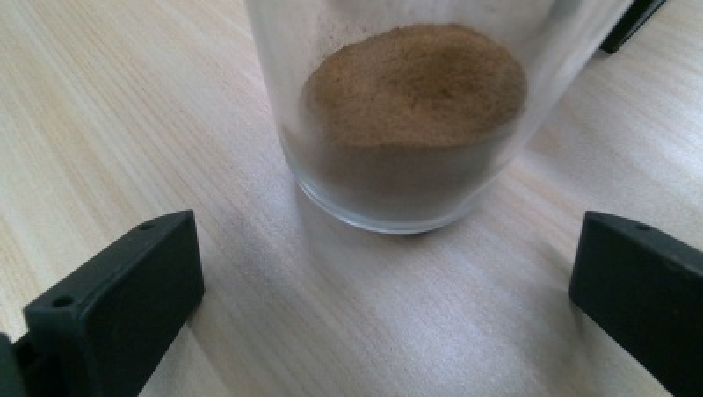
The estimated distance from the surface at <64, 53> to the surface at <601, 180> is 0.24 m.
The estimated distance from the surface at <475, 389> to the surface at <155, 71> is 0.18 m.
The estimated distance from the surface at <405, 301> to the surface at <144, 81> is 0.15 m.
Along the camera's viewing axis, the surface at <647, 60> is 0.18 m out.
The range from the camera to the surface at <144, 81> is 0.17 m.
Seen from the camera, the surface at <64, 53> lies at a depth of 0.18 m.
